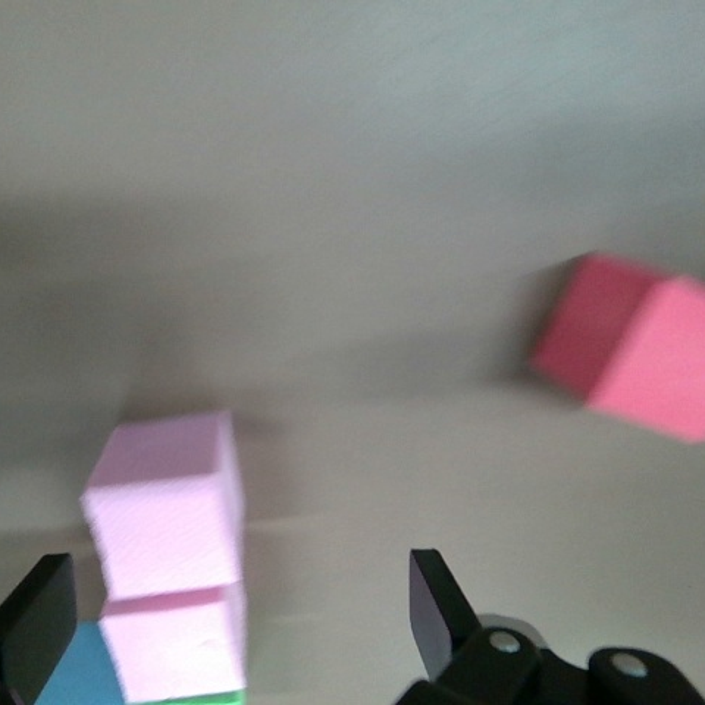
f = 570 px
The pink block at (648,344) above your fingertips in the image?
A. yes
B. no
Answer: A. yes
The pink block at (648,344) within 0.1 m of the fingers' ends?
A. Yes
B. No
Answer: B. No
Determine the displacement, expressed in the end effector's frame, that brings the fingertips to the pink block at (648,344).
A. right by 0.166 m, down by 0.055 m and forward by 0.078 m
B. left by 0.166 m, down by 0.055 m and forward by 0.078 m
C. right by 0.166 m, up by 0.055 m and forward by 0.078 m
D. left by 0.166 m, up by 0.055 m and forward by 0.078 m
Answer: C. right by 0.166 m, up by 0.055 m and forward by 0.078 m
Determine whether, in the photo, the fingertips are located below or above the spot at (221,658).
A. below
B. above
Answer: B. above
